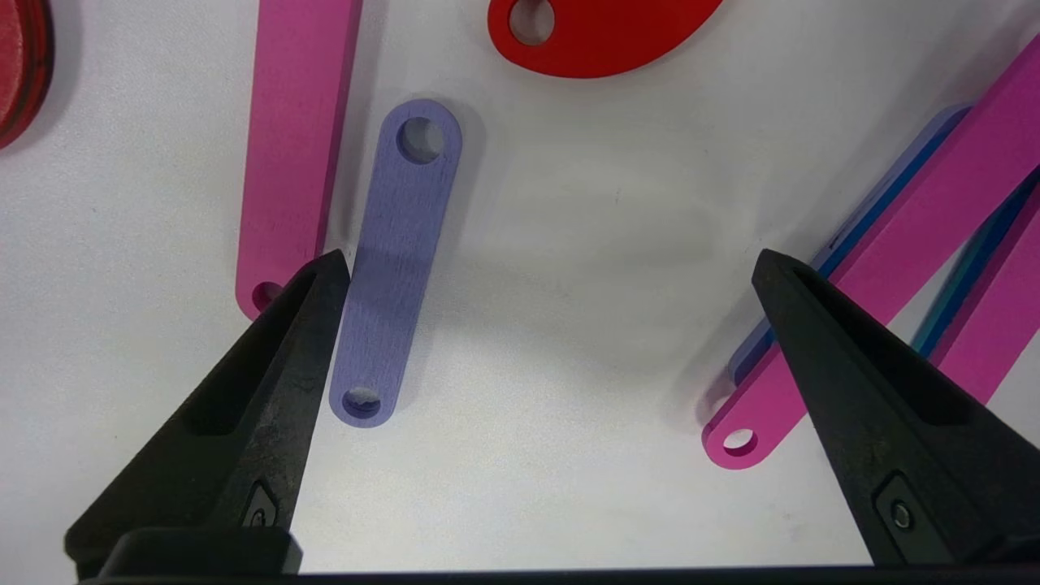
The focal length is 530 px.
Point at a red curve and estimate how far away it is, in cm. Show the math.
Pixel: (600, 32)
Edges: (491, 39), (686, 39)
Apparent size = 686 - 491 = 195 px
True size: about 4.0 cm
Distance from the camera = focal length * true size / apparent size = 530 * 4.0 / 195 = 10.9 cm
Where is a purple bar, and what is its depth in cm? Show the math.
Pixel: (395, 272)
Edges: (356, 255), (429, 270)
Apparent size = sqrt((429 - 356)^2 + (270 - 255)^2) = 75 px
True size: about 1.8 cm
Distance from the camera = focal length * true size / apparent size = 530 * 1.8 / 75 = 12.7 cm
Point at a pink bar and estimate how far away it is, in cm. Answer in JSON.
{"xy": [294, 138], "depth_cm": 11.3}
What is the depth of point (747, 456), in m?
0.146
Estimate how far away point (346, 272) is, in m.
0.125
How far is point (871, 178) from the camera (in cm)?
12.7
